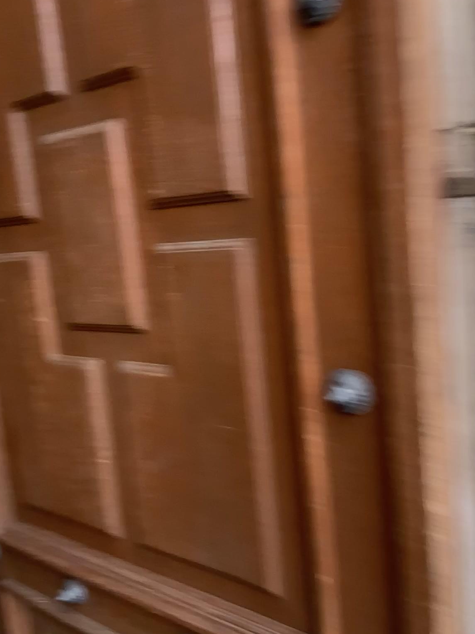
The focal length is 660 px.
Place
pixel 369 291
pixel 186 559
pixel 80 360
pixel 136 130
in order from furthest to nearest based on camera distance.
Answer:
1. pixel 80 360
2. pixel 186 559
3. pixel 136 130
4. pixel 369 291

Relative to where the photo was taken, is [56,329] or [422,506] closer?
[422,506]

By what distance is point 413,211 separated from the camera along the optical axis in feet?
2.56

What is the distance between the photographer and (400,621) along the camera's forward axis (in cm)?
93

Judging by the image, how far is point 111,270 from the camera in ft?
4.03

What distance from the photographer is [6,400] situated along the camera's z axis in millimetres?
1560

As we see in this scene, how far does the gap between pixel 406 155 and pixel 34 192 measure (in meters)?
0.83

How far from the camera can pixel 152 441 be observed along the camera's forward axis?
4.05ft

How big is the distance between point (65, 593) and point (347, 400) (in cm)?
96

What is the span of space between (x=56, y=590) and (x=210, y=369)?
81cm

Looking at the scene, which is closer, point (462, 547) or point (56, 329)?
point (462, 547)

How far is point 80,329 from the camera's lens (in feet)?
4.38

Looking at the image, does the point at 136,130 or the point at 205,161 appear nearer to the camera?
the point at 205,161

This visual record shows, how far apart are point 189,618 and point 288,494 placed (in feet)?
1.19

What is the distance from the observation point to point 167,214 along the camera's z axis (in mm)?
1125

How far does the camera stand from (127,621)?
4.54ft

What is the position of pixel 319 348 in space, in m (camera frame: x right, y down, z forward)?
(0.12, 0.04, 0.94)

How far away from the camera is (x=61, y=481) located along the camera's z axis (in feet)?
4.78

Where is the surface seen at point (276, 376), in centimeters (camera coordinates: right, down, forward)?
(6, 9, 103)

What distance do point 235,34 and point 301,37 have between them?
128 millimetres

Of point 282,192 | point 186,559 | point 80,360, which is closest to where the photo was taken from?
point 282,192

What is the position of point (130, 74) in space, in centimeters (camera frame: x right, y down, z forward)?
(-18, -40, 111)

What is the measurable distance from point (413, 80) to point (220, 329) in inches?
19.0
